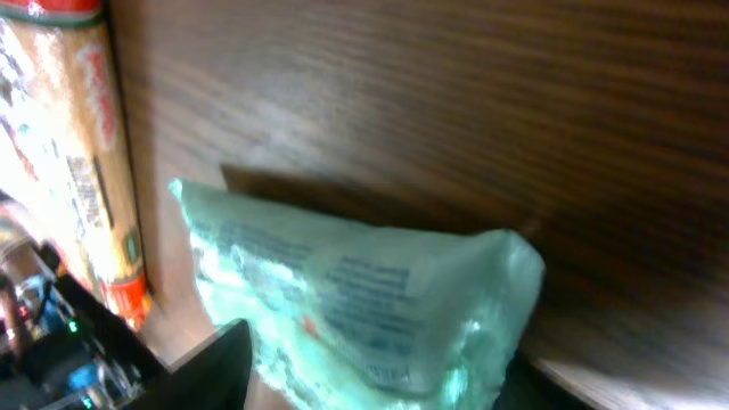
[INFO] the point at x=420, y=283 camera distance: 3 inches
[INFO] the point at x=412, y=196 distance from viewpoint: 4 inches
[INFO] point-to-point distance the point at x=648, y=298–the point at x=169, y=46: 6 inches
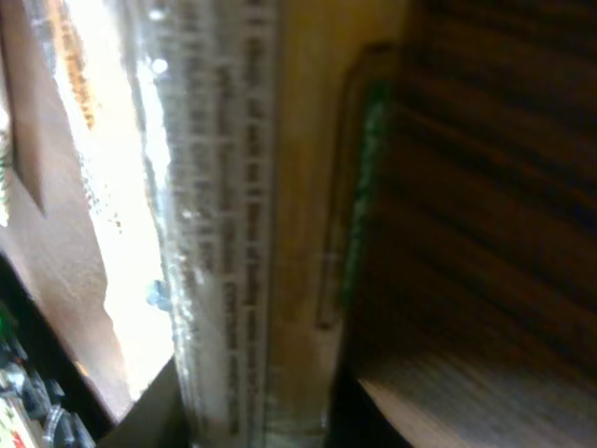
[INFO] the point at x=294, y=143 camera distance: 2 inches
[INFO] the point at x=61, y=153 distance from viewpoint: 7 inches
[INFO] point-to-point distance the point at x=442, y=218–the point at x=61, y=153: 7 inches
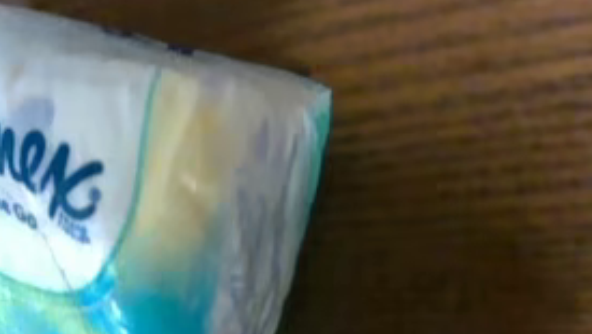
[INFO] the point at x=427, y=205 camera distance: 3 inches
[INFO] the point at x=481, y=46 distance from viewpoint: 3 inches
